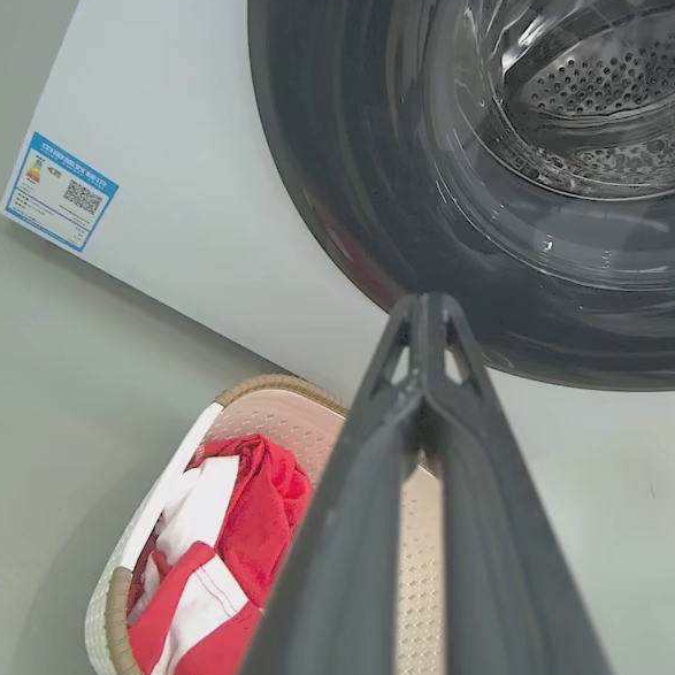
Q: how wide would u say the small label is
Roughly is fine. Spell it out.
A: Seventy-one millimetres
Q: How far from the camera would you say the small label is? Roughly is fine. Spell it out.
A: Four hundred fifty-four millimetres
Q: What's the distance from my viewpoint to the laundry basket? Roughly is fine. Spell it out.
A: Four hundred fifty-three millimetres
